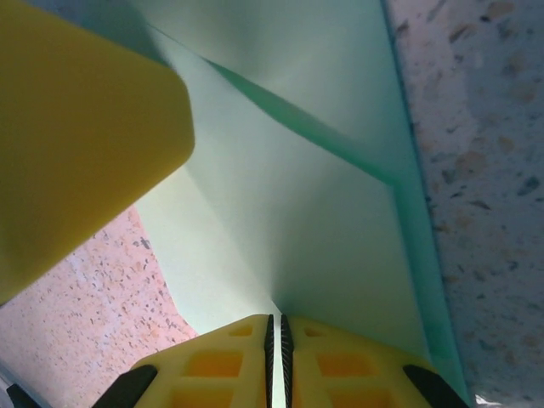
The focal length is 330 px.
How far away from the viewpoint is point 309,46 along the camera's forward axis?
0.207 feet

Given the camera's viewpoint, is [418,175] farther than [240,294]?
No

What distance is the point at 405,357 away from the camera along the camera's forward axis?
6.6cm

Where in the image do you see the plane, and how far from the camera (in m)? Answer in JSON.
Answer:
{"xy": [297, 212], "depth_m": 0.078}

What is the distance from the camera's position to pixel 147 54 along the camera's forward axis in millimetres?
87

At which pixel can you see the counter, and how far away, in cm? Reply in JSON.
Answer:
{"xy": [476, 127], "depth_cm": 5.4}

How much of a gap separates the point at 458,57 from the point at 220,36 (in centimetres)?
4.8

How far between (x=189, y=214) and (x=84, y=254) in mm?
89

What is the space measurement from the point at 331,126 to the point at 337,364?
0.050 m

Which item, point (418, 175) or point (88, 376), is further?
point (88, 376)

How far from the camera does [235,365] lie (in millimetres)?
69

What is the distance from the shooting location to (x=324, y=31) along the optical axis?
0.061 m

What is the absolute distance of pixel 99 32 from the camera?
95 millimetres

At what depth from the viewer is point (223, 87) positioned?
7.7 cm

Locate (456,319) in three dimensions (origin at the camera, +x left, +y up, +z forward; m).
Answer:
(-0.037, -0.023, 0.068)

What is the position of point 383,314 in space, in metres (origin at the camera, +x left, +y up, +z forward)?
(-0.025, -0.024, 0.075)

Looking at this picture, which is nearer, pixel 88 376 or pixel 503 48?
pixel 503 48

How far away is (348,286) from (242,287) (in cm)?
3.5

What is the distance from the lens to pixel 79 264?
6.53 inches
